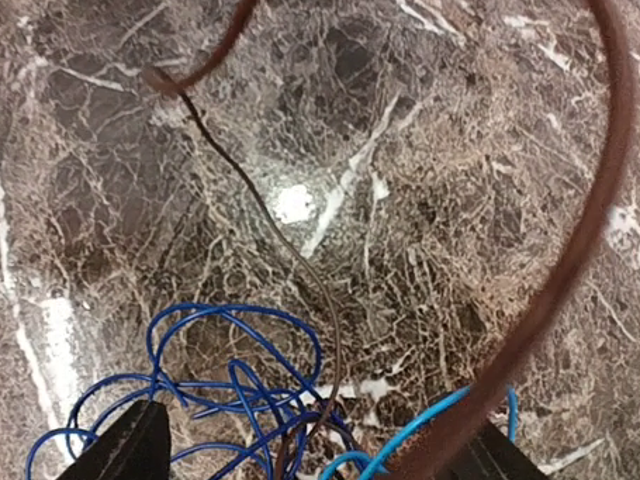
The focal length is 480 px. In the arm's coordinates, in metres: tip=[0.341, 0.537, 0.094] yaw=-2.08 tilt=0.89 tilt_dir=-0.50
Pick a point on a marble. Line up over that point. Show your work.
Marble: at (411, 85)
Spot straight below the gripper: (304, 414)
Error right in the image ≈ 0.050 m
Error up in the image ≈ 0.140 m
Image right, in the arm's axes = (cos(yaw), sin(yaw)) = (cos(-2.08), sin(-2.08)) = (-0.487, -0.873)
Image up, in the arm's axes = (-sin(yaw), cos(yaw)) = (0.873, -0.487)
Move = error right · image right + error up · image up = 0.050 · (-0.487, -0.873) + 0.140 · (0.873, -0.487) = (0.098, -0.112) m
Target = tip + move = (0.341, 0.537) + (0.098, -0.112) = (0.439, 0.425) m
Distance to move = √(0.098² + (-0.112)²) = 0.149 m
Already lined up (within 0.02 m)? 0.149 ≥ 0.02, so no
